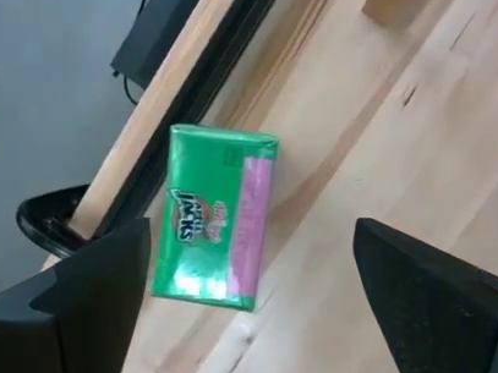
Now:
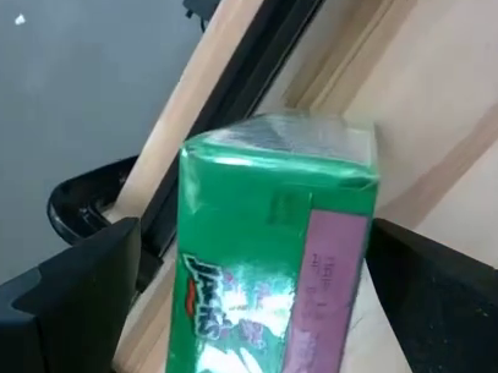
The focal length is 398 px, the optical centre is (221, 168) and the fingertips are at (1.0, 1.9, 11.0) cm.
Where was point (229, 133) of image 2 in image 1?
[194, 126]
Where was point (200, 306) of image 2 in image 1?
[181, 220]
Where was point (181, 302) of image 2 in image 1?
[169, 220]
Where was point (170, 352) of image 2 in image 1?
[160, 259]
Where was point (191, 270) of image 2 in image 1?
[176, 198]
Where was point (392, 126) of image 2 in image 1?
[285, 145]
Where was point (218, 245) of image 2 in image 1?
[195, 180]
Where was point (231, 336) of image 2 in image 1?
[200, 238]
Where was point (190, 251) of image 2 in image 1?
[176, 186]
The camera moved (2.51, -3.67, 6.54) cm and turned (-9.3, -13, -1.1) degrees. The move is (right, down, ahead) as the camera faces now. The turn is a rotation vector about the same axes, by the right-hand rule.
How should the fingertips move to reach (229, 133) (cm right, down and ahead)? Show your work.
Same point in image 1: (194, 126)
Lens distortion: small
Corrected for the turn = (194, 126) rotated by (9.3, 13, 1.1) degrees = (287, 58)
Parallax in y = 58 − 133 = -75 px
Pixels from centre = 58 − 168 = -110 px
Depth = (focal length × move down − pixels from centre × move ahead) / parallax = (398 × (-3.67) − (-110) × 6.54) / (-75) = (-1460.66 − (-719.4)) / (-75) = -741.26 / (-75) = 9.9 cm
Right of the camera = (x − centre x) × depth / focal length = (229 − 221) × 9.9 / 398 = 0.2 cm
Down from the camera = (y − centre y) × depth / focal length = (133 − 168) × 9.9 / 398 = -0.9 cm
From the fingertips = (right, down, depth) − fingertips = (0.2, -0.9, 9.9) − (1.0, 1.9, 11.0) = (-0.8, -2.8, -1.1) cm
Would closing now pinch that exact spot? no
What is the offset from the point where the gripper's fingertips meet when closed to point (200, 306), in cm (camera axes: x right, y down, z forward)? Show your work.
Same point in image 1: (181, 220)
Lens distortion: small
Corrected for the turn = (181, 220) rotated by (9.3, 13, 1.1) degrees = (271, 155)
Parallax in y = 155 − 306 = -151 px
Pixels from centre = 155 − 168 = -13 px
Depth = (focal length × move down − pixels from centre × move ahead) / parallax = (398 × (-3.67) − (-13) × 6.54) / (-151) = (-1460.66 − (-85.02)) / (-151) = -1375.64 / (-151) = 9.1 cm
Right of the camera = (x − centre x) × depth / focal length = (200 − 221) × 9.1 / 398 = -0.5 cm
Down from the camera = (y − centre y) × depth / focal length = (306 − 168) × 9.1 / 398 = 3.2 cm
From the fingertips = (right, down, depth) − fingertips = (-0.5, 3.2, 9.1) − (1.0, 1.9, 11.0) = (-1.5, 1.3, -1.9) cm
Would closing now pinch that exact spot? yes
